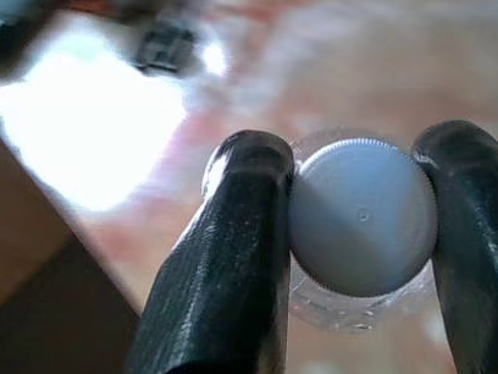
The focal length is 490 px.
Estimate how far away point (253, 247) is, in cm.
6.4
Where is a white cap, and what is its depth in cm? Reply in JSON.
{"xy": [361, 198], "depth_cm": 8.7}
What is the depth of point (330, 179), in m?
0.088
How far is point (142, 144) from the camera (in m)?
0.348
